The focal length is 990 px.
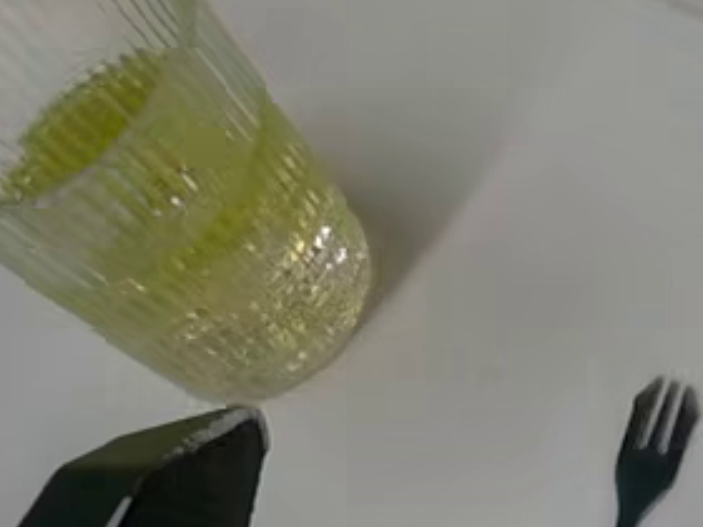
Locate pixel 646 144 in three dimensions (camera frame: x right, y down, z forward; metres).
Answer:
(0.080, -0.033, 0.267)

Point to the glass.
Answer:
(129, 171)

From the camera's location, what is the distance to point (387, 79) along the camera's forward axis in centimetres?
31.0

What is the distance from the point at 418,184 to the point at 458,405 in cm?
7.0

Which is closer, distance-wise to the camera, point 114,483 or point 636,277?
point 114,483

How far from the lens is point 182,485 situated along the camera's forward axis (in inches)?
3.19

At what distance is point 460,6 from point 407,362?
12.2cm

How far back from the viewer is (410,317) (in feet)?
0.873

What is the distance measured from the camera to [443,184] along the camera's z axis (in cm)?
28.3

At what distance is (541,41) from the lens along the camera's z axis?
0.978 ft

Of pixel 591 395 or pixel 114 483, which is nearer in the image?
pixel 114 483

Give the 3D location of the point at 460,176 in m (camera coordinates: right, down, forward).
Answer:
(0.031, -0.024, 0.283)

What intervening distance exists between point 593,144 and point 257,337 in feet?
0.349

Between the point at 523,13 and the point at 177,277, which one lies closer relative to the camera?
the point at 177,277

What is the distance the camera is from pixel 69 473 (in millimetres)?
77

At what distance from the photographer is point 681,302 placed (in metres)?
0.239

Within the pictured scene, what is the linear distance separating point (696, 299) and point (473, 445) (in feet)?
0.218

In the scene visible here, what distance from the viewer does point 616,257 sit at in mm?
253
